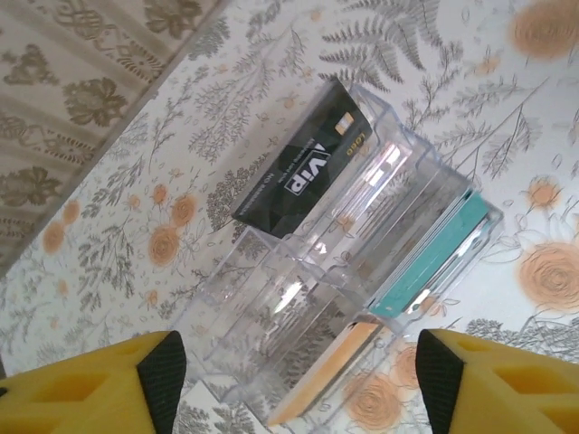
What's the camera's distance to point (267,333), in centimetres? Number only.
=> 29.2
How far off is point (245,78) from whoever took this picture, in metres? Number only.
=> 0.351
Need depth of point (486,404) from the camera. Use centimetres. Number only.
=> 6.0
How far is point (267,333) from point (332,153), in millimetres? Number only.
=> 165
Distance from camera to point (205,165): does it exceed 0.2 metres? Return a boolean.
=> true
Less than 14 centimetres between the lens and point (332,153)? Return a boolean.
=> false
